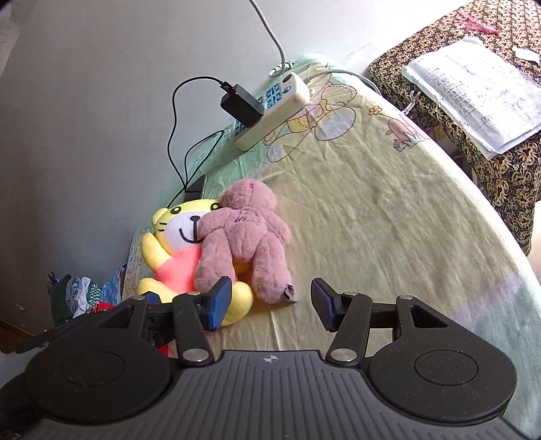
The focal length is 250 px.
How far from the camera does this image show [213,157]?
1.794ft

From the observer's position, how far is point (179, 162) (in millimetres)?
643

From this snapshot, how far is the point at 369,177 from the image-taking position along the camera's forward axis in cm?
24.1

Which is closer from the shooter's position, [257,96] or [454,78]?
[454,78]

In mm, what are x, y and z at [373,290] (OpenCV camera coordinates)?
(83, 58, 189)

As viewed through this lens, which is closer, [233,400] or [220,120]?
[233,400]

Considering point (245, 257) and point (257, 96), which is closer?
point (245, 257)

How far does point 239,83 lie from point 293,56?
14.0 centimetres

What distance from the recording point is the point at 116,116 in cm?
50.1

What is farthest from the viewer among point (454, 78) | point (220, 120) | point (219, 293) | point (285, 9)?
point (220, 120)

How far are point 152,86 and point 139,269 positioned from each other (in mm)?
459

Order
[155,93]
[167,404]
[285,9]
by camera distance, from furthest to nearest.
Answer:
[155,93] → [285,9] → [167,404]

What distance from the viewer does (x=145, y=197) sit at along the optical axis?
0.69m

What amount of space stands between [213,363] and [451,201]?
0.21m

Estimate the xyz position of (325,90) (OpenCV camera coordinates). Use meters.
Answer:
(0.086, -0.210, 0.366)

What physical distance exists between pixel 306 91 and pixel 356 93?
0.10 metres

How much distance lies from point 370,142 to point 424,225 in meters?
0.12

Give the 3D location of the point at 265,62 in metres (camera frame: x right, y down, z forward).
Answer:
(-0.014, -0.357, 0.494)

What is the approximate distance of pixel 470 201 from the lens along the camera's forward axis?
0.16 metres

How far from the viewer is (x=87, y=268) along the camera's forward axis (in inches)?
34.37

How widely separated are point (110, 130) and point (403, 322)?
2.278 feet

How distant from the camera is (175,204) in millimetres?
586

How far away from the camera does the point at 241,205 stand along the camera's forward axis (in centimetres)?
28.2
